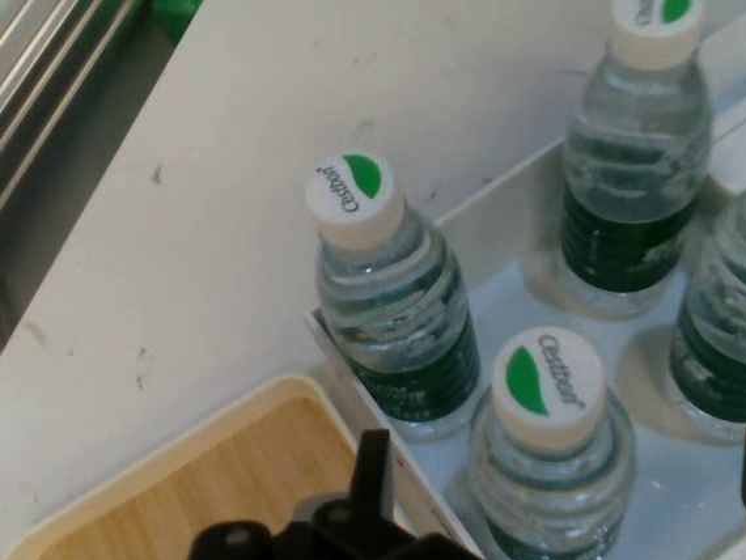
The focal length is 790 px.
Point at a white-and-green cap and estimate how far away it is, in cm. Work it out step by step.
Position in the image: (547, 378)
Endpoints: (549, 327), (549, 450)
Apparent size = 450 - 327 = 123 px
Actual size ≈ 3.6 cm
Depth = focal length · actual size / apparent size = 790 · 3.6 / 123 = 23.1 cm
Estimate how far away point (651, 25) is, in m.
0.276
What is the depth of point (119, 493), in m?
0.420
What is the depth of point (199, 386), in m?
0.453
